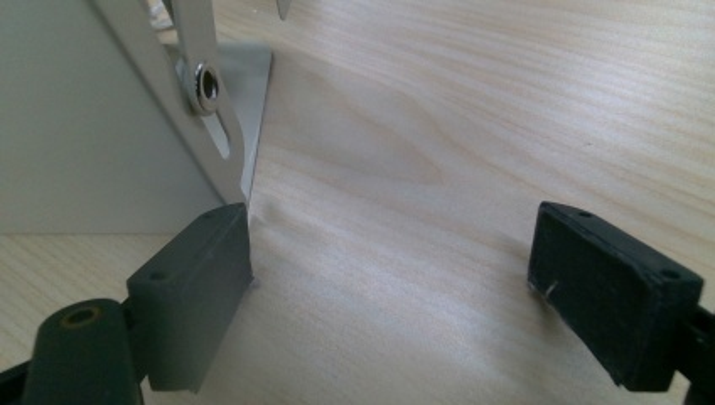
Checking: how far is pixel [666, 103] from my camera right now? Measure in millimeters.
Roughly 132 millimeters from the viewpoint.
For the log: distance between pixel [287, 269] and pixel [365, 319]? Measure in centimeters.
It comes to 2.6 centimeters.
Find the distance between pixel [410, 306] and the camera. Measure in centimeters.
It's about 9.8 centimeters away.
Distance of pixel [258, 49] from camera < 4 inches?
no
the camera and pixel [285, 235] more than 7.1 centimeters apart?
yes
